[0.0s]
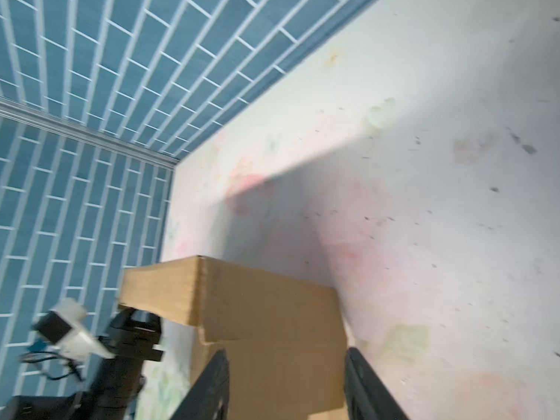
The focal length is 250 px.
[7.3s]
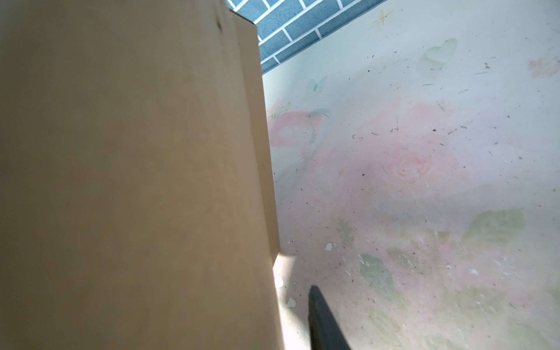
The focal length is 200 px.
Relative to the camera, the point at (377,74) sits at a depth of 31.8 cm.
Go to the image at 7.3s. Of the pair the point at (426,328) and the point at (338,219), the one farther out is the point at (338,219).
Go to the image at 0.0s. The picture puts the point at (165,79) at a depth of 53.5 cm.
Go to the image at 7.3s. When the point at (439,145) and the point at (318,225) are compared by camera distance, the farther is the point at (318,225).
